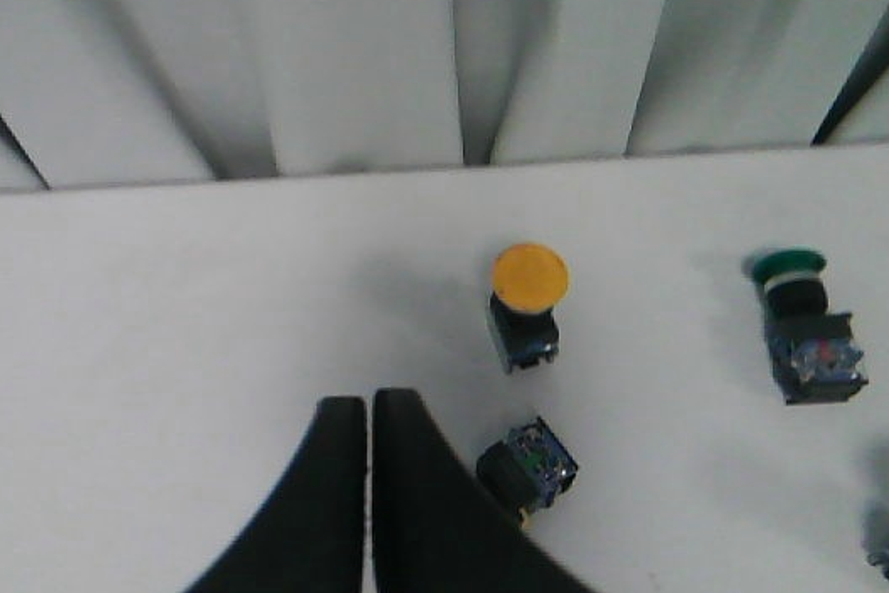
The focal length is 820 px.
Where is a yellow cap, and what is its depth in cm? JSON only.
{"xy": [531, 278], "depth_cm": 41.4}
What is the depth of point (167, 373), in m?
0.49
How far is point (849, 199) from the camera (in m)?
0.52
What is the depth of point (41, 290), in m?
0.53
